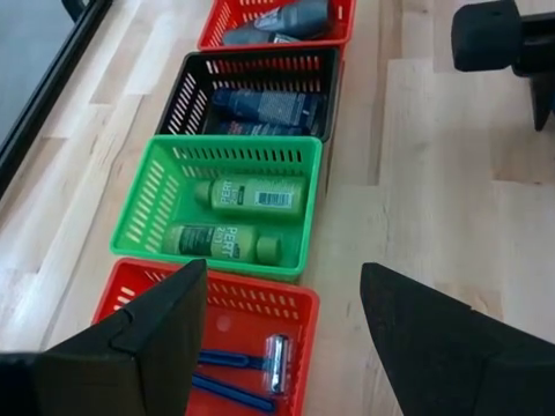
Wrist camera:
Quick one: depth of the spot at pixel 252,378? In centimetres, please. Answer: 27.3 centimetres
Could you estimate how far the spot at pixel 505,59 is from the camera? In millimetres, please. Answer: 274 millimetres
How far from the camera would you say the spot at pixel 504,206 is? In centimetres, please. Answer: 31.1 centimetres
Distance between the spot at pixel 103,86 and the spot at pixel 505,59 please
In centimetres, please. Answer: 43.7 centimetres
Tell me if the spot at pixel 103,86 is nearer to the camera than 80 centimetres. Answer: Yes
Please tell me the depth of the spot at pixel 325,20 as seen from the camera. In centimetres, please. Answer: 39.8 centimetres
